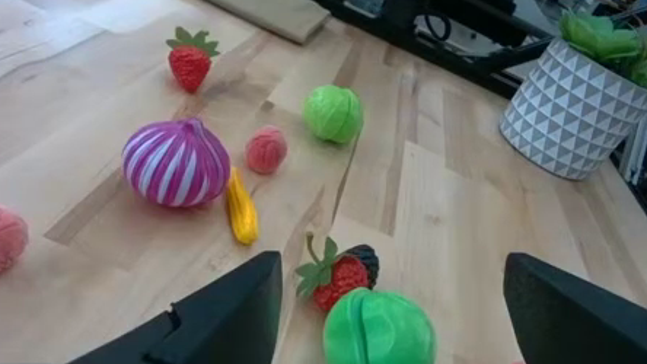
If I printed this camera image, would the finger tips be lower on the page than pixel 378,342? No.
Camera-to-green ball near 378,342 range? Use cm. Roughly 20.3 centimeters.
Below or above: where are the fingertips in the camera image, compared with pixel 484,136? Below.
